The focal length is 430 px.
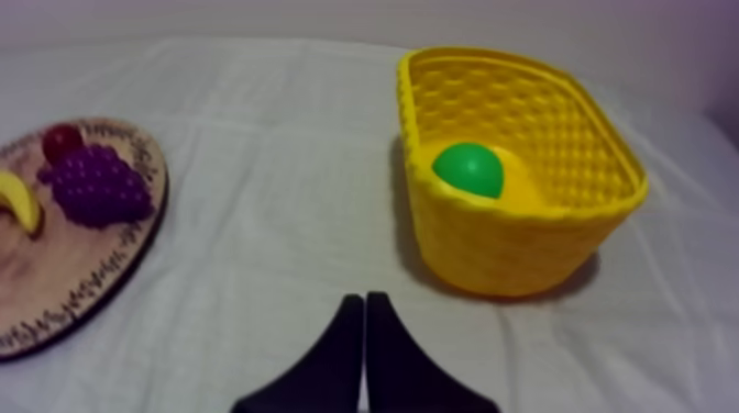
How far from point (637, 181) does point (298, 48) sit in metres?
0.46

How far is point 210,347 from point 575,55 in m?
0.61

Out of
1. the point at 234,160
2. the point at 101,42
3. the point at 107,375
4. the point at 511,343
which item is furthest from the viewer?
the point at 101,42

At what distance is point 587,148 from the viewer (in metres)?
0.34

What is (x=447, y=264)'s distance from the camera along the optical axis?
0.929 ft

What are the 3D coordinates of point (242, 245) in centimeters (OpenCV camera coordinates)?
(-10.7, 2.9, 31.4)

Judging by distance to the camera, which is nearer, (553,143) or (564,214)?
(564,214)

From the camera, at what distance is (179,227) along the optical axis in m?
0.32

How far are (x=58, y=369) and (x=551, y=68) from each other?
1.591ft

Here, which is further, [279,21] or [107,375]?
[279,21]

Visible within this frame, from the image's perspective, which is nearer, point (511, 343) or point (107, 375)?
point (107, 375)

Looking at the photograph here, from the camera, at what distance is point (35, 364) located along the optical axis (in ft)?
0.69

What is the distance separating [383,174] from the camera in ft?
1.27

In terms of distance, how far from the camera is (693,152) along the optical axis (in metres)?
0.50

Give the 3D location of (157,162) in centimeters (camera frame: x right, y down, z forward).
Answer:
(-20.5, -4.2, 35.2)

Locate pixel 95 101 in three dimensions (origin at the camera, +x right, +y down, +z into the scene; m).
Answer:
(-0.361, -0.134, 0.438)

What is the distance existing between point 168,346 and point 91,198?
0.14m

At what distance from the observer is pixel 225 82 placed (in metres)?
0.48

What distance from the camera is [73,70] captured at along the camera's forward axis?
49.2cm

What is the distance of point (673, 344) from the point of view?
0.926ft

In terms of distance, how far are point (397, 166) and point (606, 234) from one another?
0.20 m

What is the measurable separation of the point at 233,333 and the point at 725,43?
809mm

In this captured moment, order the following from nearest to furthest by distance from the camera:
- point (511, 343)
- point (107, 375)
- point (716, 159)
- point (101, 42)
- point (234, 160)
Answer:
1. point (107, 375)
2. point (511, 343)
3. point (234, 160)
4. point (716, 159)
5. point (101, 42)
